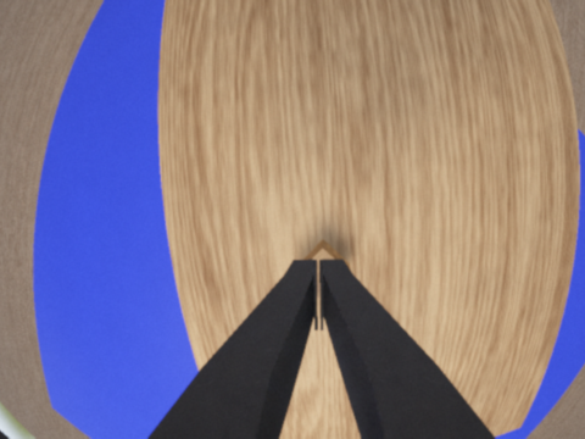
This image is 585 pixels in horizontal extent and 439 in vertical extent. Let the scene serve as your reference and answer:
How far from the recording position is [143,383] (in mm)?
291

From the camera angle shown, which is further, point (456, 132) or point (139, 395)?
point (139, 395)

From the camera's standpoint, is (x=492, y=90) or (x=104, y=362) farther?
(x=104, y=362)

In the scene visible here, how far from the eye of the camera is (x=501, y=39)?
18.6 centimetres

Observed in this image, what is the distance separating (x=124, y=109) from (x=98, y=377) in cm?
35.9

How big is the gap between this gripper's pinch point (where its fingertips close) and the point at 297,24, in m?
0.212

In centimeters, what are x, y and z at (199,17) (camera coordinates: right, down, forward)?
(-9.2, -19.0, 21.6)

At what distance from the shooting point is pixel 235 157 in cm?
23.3

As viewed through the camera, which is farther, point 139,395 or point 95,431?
point 95,431

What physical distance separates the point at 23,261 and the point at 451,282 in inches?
91.29

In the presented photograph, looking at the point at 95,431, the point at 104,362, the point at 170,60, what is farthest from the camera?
the point at 95,431

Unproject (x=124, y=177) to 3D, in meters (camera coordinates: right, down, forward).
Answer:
(-0.166, -0.041, 0.248)

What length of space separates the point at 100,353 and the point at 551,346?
579 millimetres

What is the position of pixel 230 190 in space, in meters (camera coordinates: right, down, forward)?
(-0.052, -0.024, 0.238)

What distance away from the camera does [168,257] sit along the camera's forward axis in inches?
10.06

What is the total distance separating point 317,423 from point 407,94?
0.351 meters

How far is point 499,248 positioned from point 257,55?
0.280m

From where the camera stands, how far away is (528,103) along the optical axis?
193 mm

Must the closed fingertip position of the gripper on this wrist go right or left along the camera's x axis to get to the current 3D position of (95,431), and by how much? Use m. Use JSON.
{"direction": "left", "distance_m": 0.384}

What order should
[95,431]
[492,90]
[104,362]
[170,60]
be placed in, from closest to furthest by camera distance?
1. [492,90]
2. [170,60]
3. [104,362]
4. [95,431]

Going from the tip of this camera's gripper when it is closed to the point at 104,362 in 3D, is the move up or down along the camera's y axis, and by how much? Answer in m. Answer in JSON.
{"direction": "down", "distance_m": 0.164}

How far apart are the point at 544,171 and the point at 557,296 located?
14.8 centimetres

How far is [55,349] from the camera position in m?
0.311

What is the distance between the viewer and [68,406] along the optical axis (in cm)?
33.9

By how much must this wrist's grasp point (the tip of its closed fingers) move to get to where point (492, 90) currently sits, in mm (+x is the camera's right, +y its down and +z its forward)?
(169, -145, 71)

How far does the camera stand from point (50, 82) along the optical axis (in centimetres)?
113.7

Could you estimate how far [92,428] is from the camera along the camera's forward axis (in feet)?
1.116
